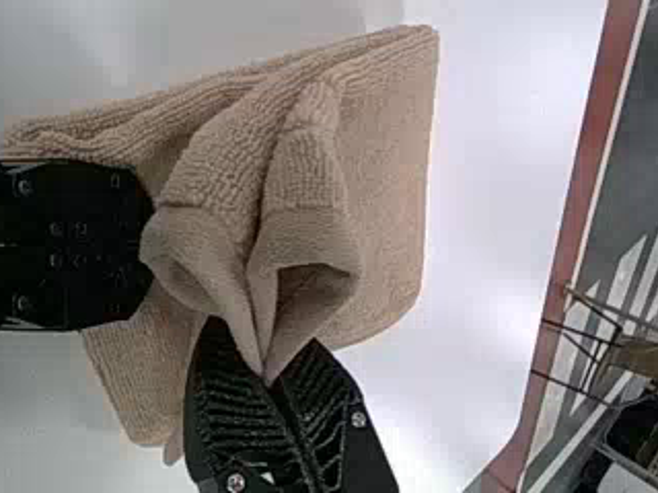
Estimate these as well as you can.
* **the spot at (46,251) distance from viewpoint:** 4.9 inches
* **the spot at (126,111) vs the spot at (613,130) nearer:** the spot at (126,111)
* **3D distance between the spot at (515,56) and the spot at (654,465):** 376.8 inches
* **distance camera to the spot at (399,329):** 15.0 inches
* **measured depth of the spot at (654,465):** 294.4 inches
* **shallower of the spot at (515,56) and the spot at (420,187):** the spot at (420,187)
